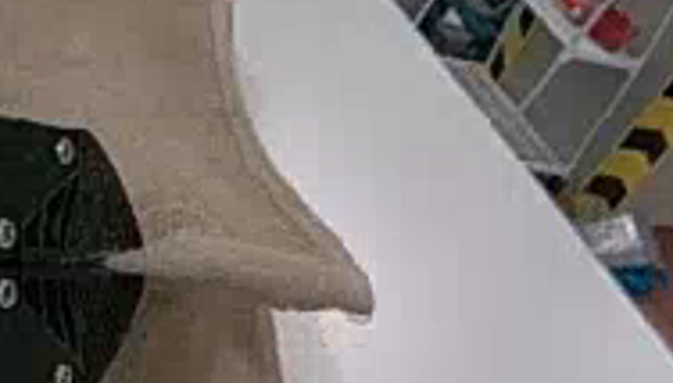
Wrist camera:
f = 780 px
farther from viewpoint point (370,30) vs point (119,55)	point (370,30)
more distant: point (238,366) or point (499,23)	point (499,23)
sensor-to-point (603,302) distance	0.48 meters
